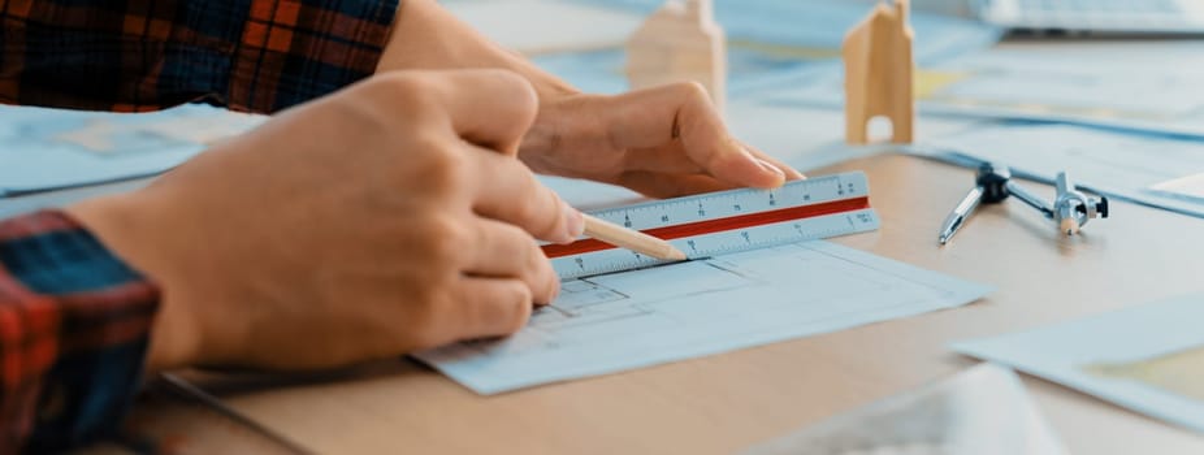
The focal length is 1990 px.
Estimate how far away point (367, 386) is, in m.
0.544
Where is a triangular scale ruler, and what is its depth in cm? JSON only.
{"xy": [727, 224], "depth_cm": 67.7}
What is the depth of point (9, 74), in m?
0.740
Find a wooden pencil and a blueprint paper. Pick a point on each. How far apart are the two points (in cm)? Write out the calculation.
Wooden pencil: pixel (631, 239), depth ≈ 62.0 cm
Blueprint paper: pixel (701, 312), depth ≈ 59.5 cm
Difference in the image plane ≈ 3.0 cm
Depth difference = 62.0 - 59.5 = 2.5 cm
Total distance = √(difference in the image plane² + depth difference²) = √(3.0² + 2.5²) = 3.9 cm
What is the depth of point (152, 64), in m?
0.744
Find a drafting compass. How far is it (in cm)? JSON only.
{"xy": [1004, 187], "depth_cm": 72.8}
